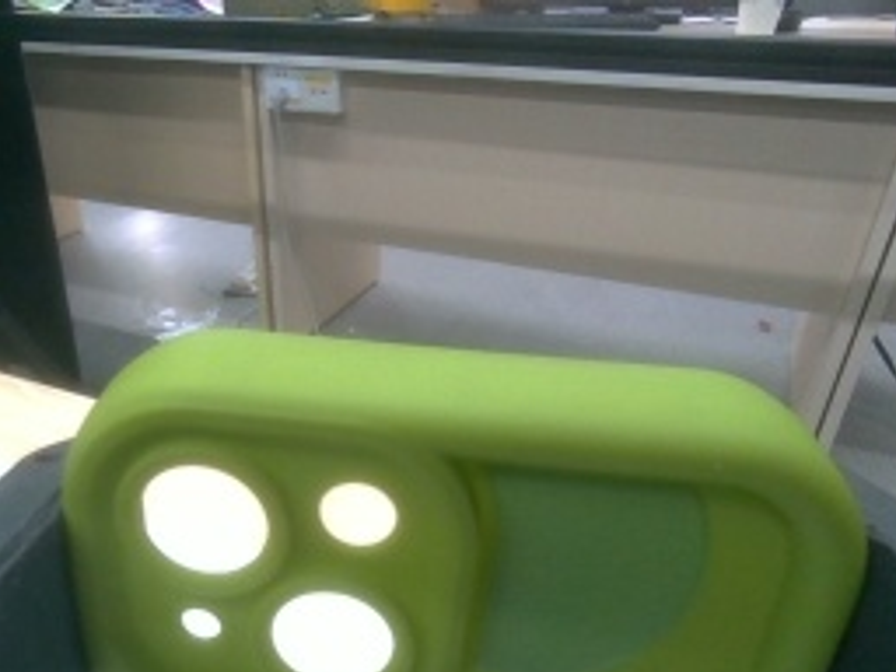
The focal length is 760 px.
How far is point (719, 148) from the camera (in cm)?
127.6
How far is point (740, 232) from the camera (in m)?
1.33
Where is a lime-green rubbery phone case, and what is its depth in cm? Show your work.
Pixel: (467, 575)
Opposite edges: (78, 586), (855, 586)
Size in pixels = 855 - 78 = 777 px
Actual size ≈ 7.7 cm
Depth = focal length · actual size / size in pixels = 760 · 7.7 / 777 = 7.5 cm
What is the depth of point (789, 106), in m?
1.20
